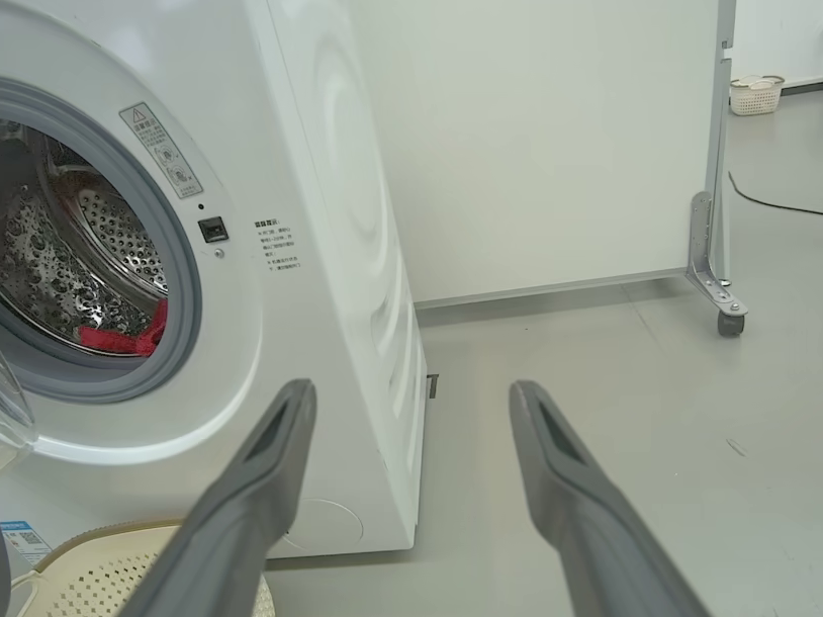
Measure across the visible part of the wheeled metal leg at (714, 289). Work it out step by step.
Real span ≈ 24.3 cm
Opposite edges: (691, 210), (729, 336)
Apparent span = sqrt((729 - 691)^2 + (336 - 210)^2) = 132 px
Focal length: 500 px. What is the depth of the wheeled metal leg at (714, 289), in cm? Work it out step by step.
Distance from the camera = focal length * real span / apparent span = 500 * 24.3 / 132 = 92.0 cm
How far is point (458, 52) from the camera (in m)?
0.800
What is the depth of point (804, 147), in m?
1.616
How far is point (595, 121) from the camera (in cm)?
84.3
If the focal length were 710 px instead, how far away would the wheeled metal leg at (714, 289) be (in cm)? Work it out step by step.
Distance from the camera = focal length * real span / apparent span = 710 * 24.3 / 132 = 130.7 cm
